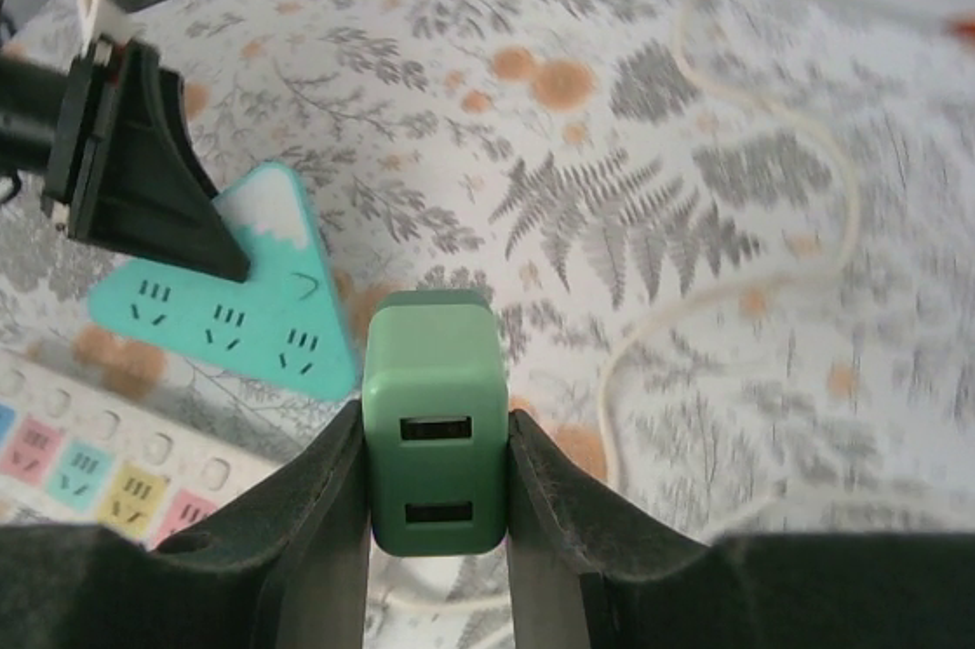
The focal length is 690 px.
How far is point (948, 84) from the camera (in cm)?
38.8
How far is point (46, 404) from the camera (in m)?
0.420
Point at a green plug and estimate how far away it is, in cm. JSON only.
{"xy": [436, 380], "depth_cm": 12.2}
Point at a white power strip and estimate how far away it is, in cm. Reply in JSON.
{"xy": [75, 453], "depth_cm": 40.1}
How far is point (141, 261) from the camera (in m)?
0.364
